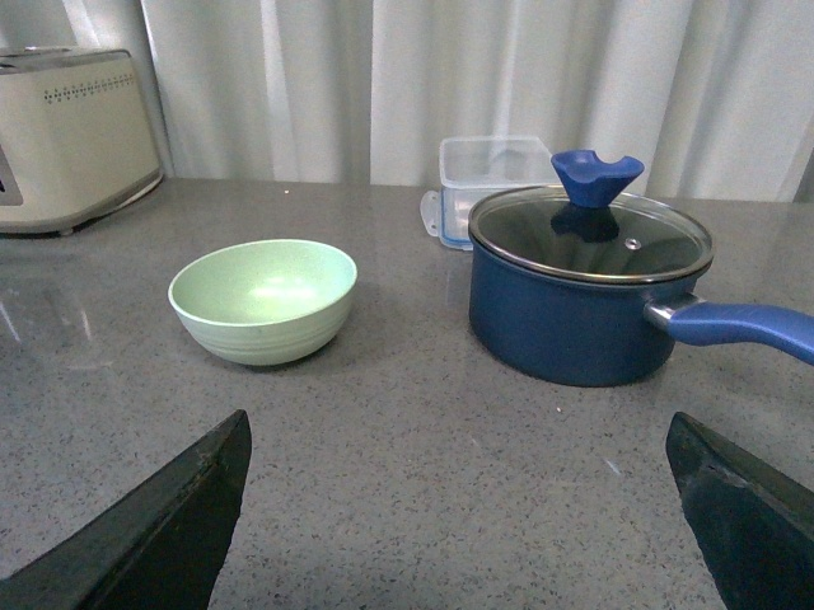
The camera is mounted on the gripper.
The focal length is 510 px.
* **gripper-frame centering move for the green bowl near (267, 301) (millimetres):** left by 127; down by 137
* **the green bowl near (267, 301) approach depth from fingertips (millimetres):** 297
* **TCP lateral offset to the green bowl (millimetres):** left by 127
